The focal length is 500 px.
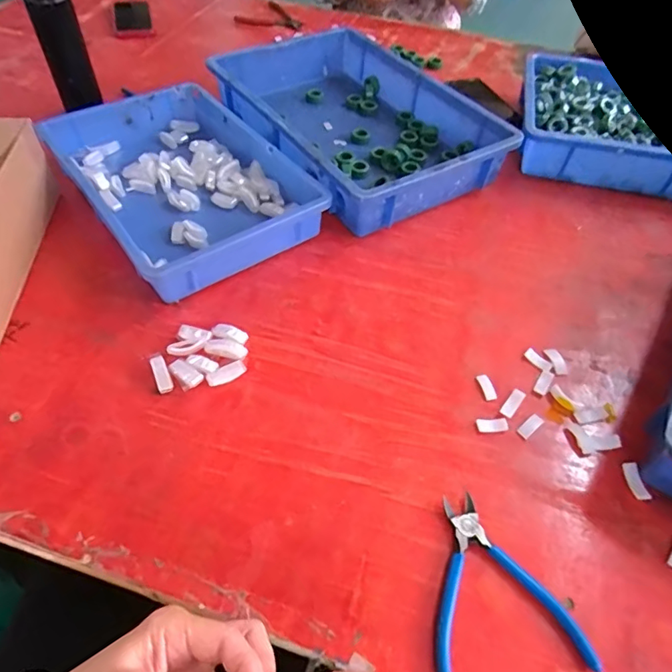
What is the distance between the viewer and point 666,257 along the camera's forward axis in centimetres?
65.9

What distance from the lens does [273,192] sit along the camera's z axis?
669 mm

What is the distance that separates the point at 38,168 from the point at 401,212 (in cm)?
46.6

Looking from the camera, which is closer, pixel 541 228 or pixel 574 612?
pixel 574 612

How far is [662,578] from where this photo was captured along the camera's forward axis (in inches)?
16.02

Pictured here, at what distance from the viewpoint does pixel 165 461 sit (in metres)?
0.45

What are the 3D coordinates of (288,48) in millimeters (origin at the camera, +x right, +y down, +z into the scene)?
(-84, -512, 881)

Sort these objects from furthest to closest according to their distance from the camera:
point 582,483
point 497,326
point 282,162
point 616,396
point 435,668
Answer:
point 282,162 > point 497,326 > point 616,396 > point 582,483 > point 435,668

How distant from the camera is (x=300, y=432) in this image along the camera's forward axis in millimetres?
473

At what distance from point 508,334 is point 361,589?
0.32 m

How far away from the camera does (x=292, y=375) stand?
0.52 meters

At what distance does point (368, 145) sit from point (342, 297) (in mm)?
330

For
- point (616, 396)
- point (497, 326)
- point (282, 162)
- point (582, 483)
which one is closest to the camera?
point (582, 483)

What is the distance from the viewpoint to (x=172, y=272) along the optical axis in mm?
520

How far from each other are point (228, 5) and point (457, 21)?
0.65m

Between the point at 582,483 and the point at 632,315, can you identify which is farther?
the point at 632,315

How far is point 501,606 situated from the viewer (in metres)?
0.39

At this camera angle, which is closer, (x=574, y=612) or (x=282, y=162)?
(x=574, y=612)

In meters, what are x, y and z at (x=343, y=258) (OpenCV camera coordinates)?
(0.009, -0.098, 0.631)

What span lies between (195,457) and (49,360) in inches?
7.77

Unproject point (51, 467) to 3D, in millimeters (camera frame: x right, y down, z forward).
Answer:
(-255, 119, 445)

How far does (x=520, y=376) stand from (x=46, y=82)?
965 mm

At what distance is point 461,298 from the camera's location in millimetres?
595
